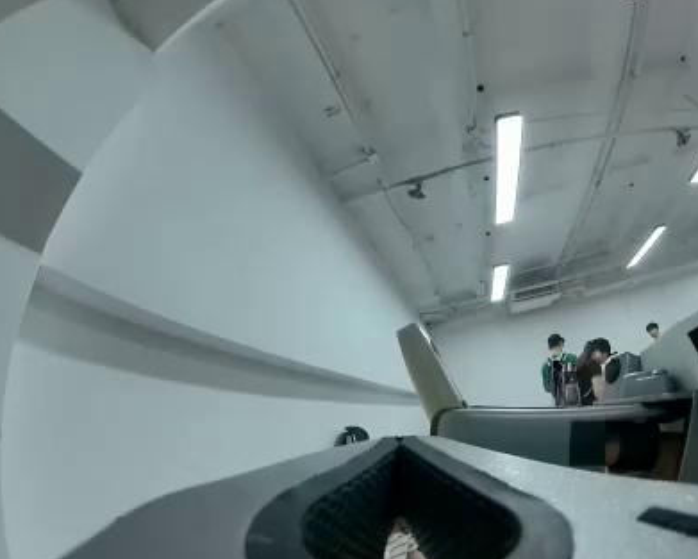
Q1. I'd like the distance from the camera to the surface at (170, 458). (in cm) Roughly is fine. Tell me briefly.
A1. The depth of the surface at (170, 458) is 70 cm.

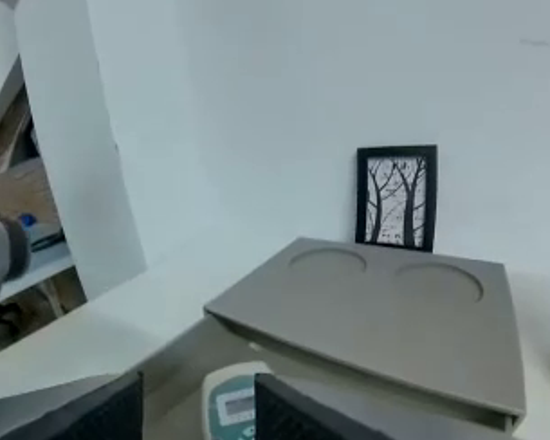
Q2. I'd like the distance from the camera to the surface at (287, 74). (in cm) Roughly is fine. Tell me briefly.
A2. The depth of the surface at (287, 74) is 43 cm.

